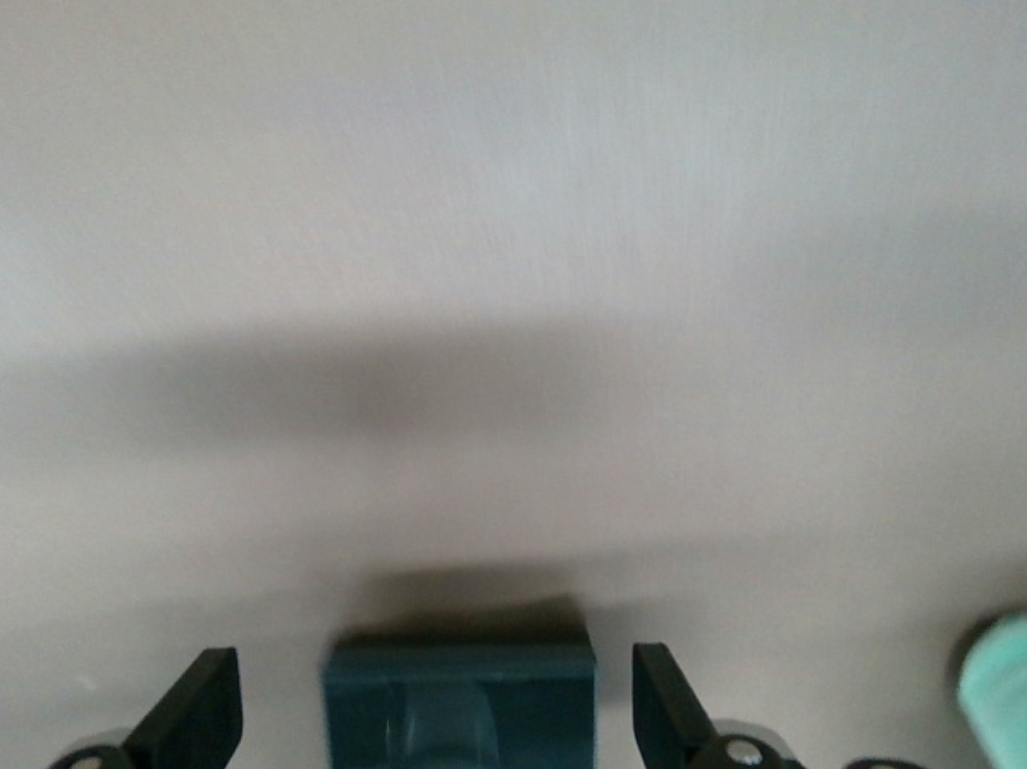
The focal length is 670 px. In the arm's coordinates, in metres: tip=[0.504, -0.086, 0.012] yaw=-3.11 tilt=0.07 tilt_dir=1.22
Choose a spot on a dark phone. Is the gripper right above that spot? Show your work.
Dark phone: at (460, 740)
Going straight down, the gripper lands at: (436, 657)
Gap right in the picture ≈ 0.005 m
Gap up in the picture ≈ -0.016 m
Picture right, in the arm's axes = (cos(yaw), sin(yaw)) = (cos(-3.11), sin(-3.11)) = (-1.000, -0.032)
Picture up, in the arm's axes = (-sin(yaw), cos(yaw)) = (0.032, -1.000)
Move = gap right * picture right + gap up * picture up = 0.005 * (-1.000, -0.032) + (-0.016) * (0.032, -1.000) = (-0.006, 0.016) m
Target = tip + move = (0.504, -0.086) + (-0.006, 0.016) = (0.498, -0.070) m
Distance to move = sqrt((-0.006)^2 + 0.016^2) = 0.017 m
Lined up (within 0.02 m)? 0.017 < 0.02, so yes
